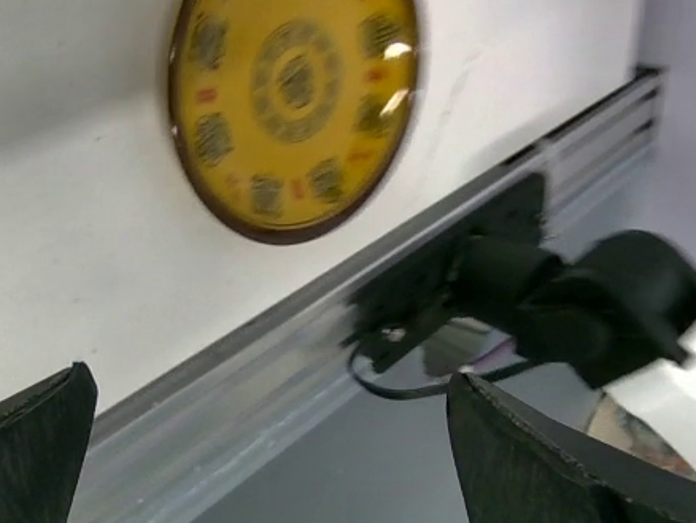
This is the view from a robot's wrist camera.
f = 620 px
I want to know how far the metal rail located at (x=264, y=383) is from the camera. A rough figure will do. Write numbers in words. Thirty-six centimetres.
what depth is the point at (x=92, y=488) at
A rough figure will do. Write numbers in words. Twenty-nine centimetres.
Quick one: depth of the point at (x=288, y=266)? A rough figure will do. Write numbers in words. Thirty-four centimetres.
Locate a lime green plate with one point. Not in view.
